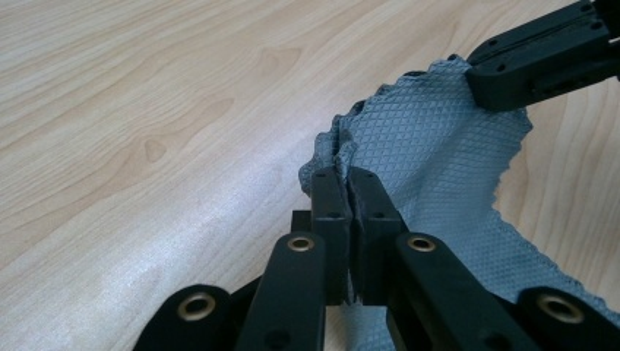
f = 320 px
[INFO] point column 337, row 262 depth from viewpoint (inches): 2.9
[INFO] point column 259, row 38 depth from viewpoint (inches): 9.3
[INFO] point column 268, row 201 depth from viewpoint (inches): 7.1
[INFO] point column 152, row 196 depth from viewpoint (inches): 6.8
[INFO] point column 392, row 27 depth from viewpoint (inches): 10.3
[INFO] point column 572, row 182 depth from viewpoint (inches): 8.4
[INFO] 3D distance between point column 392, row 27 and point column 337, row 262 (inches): 9.6
